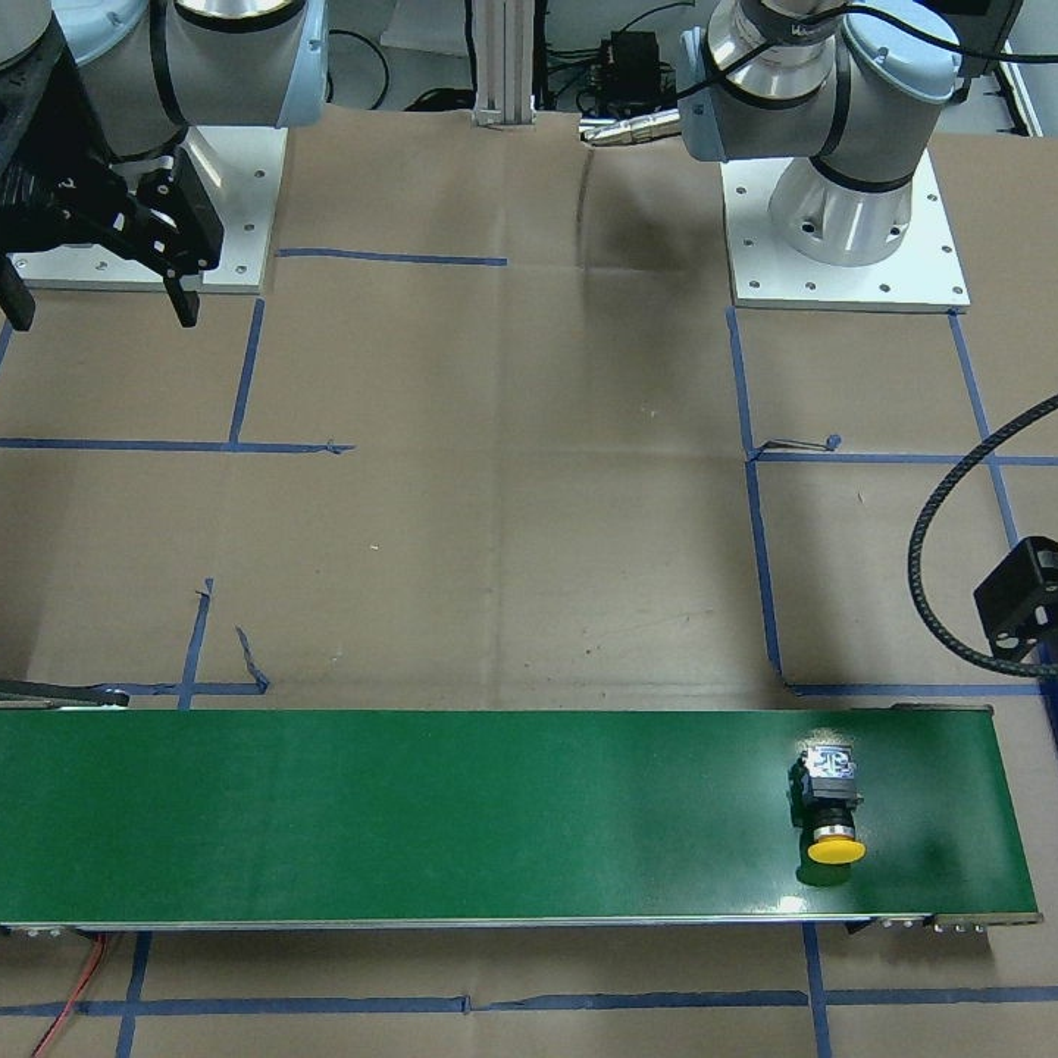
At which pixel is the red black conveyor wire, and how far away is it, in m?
(99, 936), 0.721 m
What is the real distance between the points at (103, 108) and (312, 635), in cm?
52.1
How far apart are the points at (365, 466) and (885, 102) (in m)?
0.59
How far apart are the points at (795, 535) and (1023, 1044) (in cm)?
43.8
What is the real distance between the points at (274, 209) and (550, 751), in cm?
68.6
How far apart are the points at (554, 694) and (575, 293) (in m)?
0.45
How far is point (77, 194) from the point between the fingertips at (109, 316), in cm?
9.7
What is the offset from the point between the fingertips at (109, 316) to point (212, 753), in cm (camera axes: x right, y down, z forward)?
-0.1, 28.2, 16.6
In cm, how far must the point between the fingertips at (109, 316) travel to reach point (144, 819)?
35.5
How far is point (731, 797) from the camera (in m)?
0.75
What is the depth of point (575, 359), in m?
1.03
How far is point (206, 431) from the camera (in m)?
0.97
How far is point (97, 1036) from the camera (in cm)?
71.3
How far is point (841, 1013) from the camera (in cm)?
74.4
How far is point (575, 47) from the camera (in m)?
2.32
